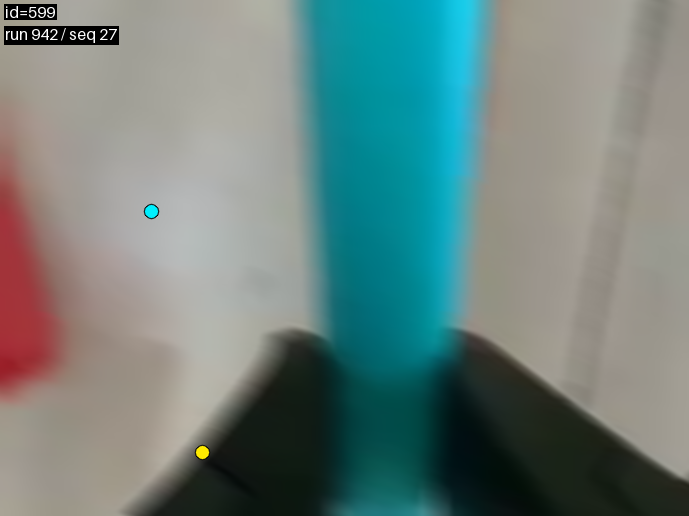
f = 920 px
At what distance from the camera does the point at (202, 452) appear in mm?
77 millimeters
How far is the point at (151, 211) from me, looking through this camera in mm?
203 millimeters
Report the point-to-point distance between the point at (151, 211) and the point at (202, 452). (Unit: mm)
132 millimeters
